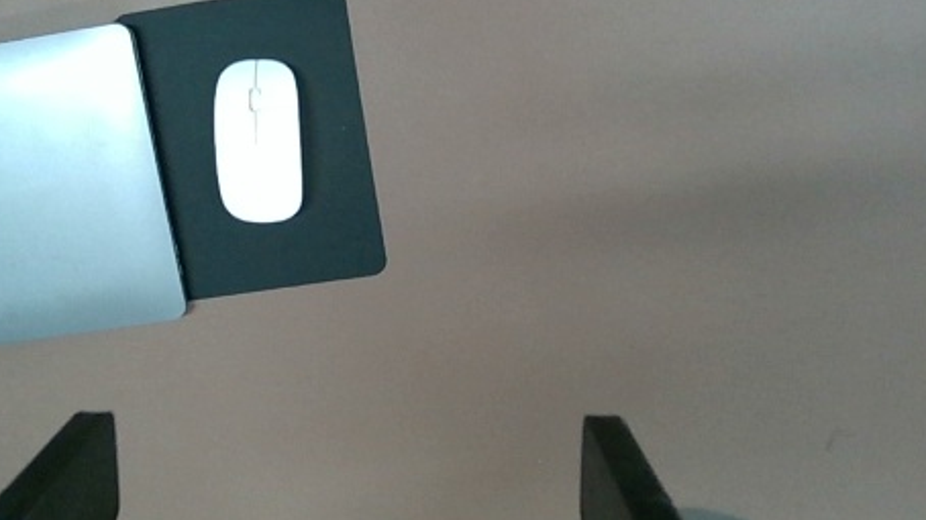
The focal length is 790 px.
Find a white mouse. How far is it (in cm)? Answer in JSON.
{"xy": [258, 107], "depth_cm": 53.5}
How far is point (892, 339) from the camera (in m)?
0.566
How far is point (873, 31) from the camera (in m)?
0.537
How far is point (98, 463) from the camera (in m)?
0.144
